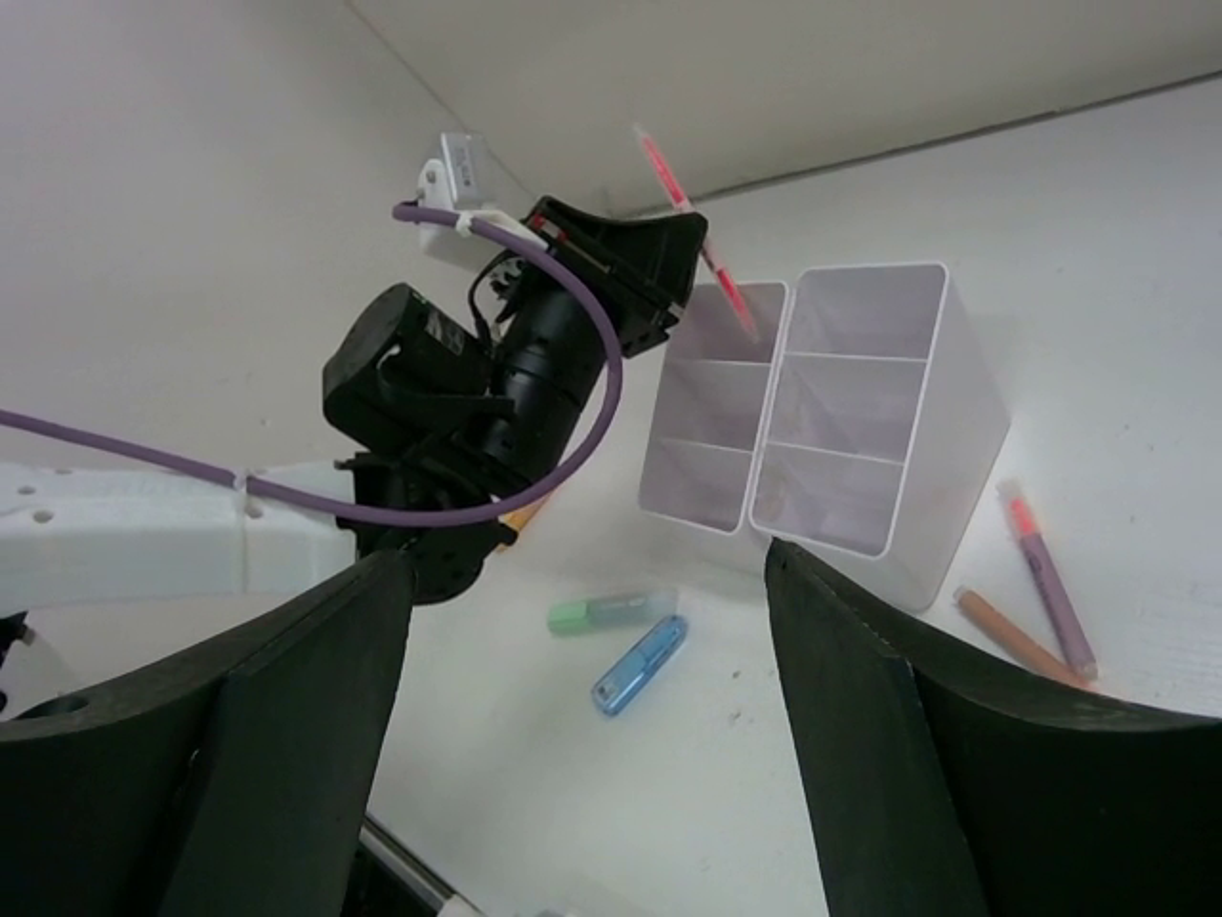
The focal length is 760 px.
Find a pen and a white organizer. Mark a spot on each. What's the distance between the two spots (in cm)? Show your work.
Pen: pixel (1072, 639), depth: about 37.1 cm
White organizer: pixel (846, 434), depth: about 49.6 cm
Gap in the image plane: about 13.0 cm
Depth gap = 49.6 - 37.1 = 12.5 cm
Straight-line distance = sqrt(gap in the image plane^2 + depth gap^2) = sqrt(13.0^2 + 12.5^2) = 18.0 cm
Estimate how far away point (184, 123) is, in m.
0.744
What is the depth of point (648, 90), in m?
0.771
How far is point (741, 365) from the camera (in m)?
0.473
